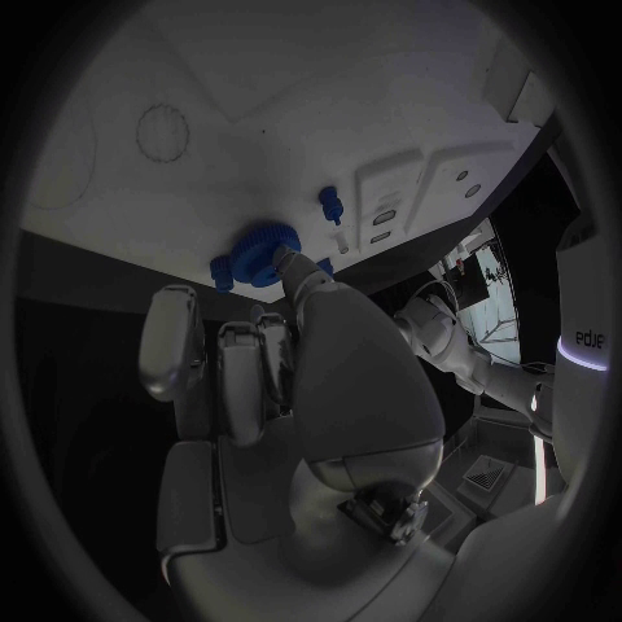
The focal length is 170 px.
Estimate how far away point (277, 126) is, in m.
0.062
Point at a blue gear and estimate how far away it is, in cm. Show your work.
Pixel: (252, 258)
Endpoints: (242, 281), (284, 225)
Apparent size = √((284 - 242)² + (281 - 225)²) = 70 px
True size ≈ 5.4 cm
Distance = focal length · true size / apparent size = 170 · 5.4 / 70 = 13.1 cm
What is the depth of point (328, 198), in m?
0.110
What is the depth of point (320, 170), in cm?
9.4
